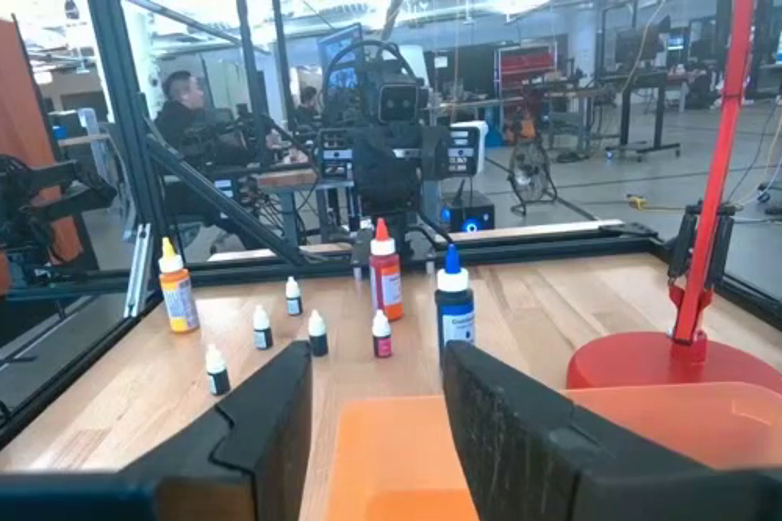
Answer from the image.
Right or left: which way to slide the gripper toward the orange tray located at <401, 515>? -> The answer is right.
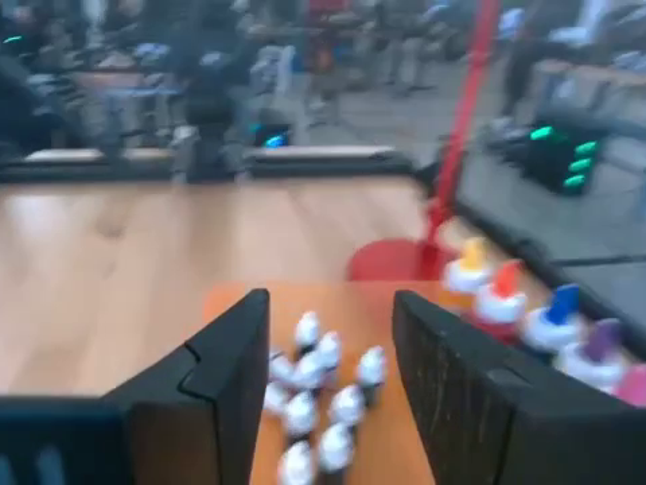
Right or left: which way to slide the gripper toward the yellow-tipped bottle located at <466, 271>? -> The answer is right.
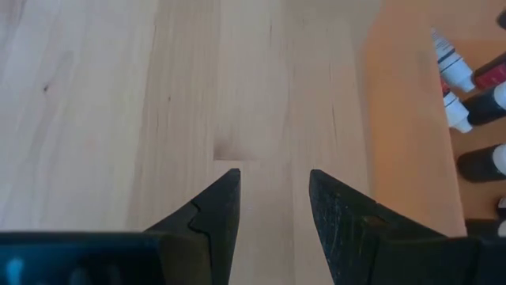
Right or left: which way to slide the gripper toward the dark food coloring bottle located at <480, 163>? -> The answer is right.
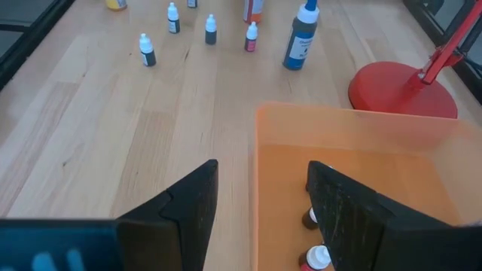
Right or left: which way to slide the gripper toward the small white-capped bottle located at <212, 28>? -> The answer is left.
